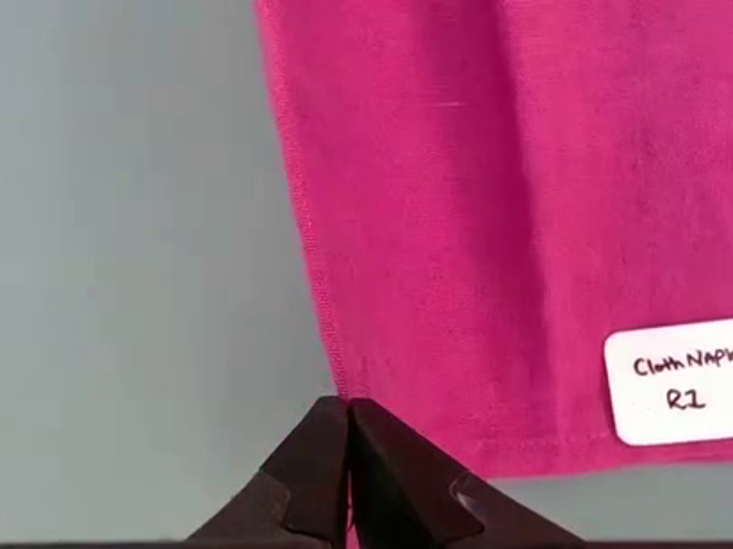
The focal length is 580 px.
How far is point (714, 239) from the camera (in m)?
0.156
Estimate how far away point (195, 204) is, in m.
0.181
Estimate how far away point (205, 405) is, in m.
0.183
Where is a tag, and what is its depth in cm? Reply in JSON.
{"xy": [701, 385], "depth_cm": 15.7}
